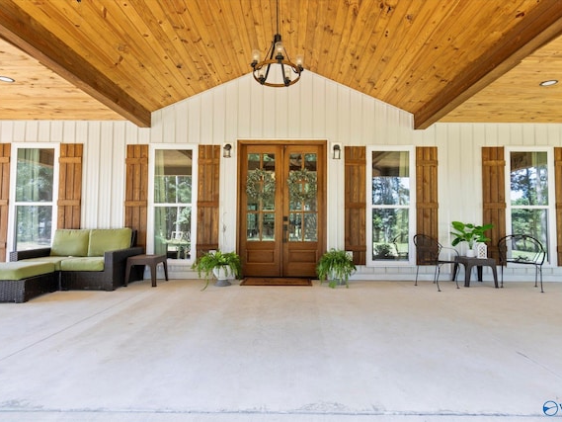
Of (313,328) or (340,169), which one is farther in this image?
(340,169)

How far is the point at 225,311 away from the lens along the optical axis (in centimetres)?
360

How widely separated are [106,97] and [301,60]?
9.20 ft

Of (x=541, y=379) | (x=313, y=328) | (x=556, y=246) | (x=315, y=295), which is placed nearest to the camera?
(x=541, y=379)

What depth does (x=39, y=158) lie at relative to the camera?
5774mm

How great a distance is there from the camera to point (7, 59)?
3.70 metres

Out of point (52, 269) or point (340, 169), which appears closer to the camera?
point (52, 269)

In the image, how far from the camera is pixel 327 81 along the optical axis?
5639 millimetres

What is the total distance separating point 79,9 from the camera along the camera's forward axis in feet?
10.5

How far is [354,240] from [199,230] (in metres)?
2.67

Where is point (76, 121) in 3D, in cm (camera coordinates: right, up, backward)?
(-358, 158, -576)

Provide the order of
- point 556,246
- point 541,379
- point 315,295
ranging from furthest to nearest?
1. point 556,246
2. point 315,295
3. point 541,379

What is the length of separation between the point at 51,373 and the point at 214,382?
3.62ft

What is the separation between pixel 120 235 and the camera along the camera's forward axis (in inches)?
210

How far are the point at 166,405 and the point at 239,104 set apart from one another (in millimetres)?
4871

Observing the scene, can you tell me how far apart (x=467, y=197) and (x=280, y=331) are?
4368 millimetres

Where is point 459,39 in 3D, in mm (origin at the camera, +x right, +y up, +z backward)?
(1965, 1887, -3529)

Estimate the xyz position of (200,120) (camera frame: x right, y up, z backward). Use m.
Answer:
(-1.42, 1.59, -5.72)

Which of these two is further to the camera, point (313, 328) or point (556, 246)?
point (556, 246)

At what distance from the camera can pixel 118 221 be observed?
18.6ft

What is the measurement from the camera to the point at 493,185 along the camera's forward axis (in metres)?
5.55

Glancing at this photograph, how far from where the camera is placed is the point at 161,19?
12.0 feet

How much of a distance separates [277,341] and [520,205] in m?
5.18
